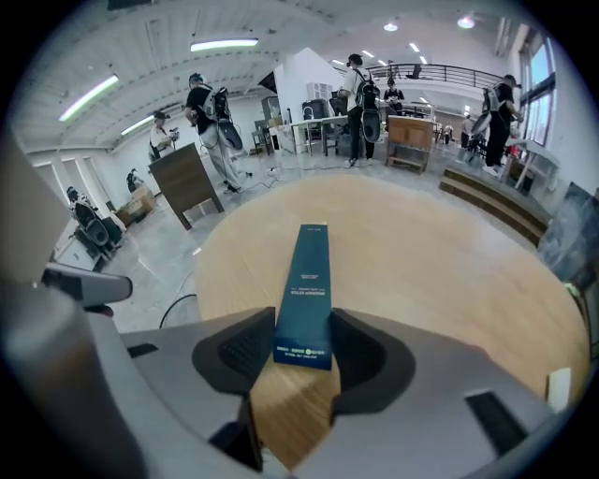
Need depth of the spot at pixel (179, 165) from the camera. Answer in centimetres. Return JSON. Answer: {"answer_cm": 90.3}
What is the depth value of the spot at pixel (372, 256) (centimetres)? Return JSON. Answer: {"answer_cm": 17.9}
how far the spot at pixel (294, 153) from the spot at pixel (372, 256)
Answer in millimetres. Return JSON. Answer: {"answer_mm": 3806}
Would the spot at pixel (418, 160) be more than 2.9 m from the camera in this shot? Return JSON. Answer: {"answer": false}
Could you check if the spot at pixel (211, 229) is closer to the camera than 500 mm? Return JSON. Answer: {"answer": false}
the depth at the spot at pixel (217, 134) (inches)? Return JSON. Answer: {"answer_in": 50.1}
